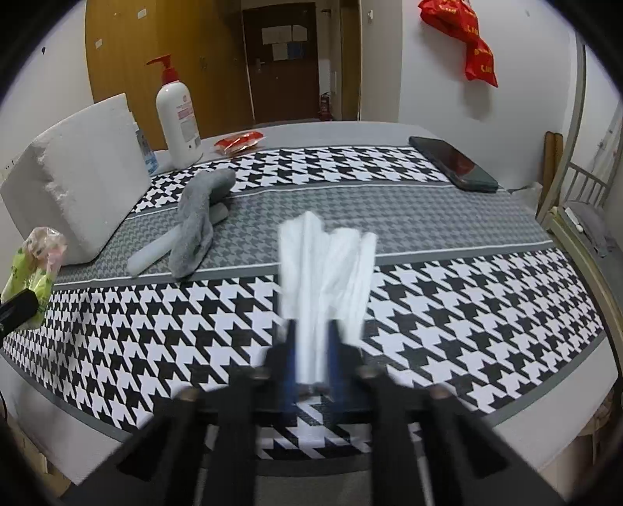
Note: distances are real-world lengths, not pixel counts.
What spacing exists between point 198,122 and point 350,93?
169.5cm

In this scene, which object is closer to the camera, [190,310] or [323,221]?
[190,310]

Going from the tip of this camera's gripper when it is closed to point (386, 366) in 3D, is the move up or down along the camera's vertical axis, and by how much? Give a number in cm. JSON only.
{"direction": "down", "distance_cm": 1.8}

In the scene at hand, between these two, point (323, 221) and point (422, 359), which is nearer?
point (422, 359)

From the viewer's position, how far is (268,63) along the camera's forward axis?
254.7 cm

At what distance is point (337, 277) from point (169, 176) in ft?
1.086

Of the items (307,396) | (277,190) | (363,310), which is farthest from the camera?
(277,190)

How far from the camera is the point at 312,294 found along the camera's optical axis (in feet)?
0.427

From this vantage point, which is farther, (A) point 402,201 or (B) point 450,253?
(A) point 402,201

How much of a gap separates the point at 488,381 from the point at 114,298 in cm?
28.3

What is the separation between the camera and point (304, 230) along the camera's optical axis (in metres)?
0.153

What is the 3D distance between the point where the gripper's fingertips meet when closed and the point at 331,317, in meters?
0.013

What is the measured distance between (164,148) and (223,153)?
125.4 cm

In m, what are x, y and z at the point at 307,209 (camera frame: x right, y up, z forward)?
(-0.004, 0.050, 0.214)

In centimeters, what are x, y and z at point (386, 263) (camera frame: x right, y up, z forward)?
(5.3, 0.1, 16.5)

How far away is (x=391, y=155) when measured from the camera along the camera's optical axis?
0.303m

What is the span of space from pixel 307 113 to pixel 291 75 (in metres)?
0.699

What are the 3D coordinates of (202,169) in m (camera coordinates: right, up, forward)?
(-0.164, 0.143, 0.309)

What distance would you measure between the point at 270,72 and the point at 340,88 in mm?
1313

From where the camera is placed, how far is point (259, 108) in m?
3.077

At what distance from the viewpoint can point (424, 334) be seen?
126 millimetres

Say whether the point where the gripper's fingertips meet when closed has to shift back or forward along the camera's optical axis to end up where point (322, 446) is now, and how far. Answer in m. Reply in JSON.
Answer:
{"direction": "back", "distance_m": 0.040}

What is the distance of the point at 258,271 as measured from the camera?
0.166 metres

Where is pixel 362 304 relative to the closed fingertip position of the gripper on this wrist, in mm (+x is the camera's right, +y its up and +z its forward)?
(29, 13, 9)

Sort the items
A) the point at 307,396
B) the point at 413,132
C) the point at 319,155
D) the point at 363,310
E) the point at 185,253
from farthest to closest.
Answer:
the point at 413,132, the point at 319,155, the point at 185,253, the point at 363,310, the point at 307,396

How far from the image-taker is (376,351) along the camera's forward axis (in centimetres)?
12.2

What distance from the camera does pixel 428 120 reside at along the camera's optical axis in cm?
103.7
